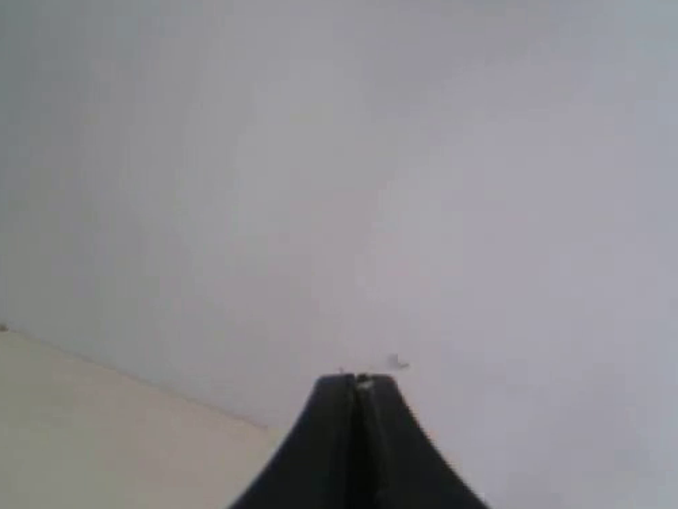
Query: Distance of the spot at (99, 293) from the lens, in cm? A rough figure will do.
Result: 68 centimeters
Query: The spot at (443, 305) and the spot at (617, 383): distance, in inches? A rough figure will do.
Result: 8 inches
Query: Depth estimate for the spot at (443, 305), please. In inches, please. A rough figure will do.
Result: 27 inches
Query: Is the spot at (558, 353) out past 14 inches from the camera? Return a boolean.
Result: true
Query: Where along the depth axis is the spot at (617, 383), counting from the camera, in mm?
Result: 710 millimeters
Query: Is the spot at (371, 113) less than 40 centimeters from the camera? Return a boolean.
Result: false
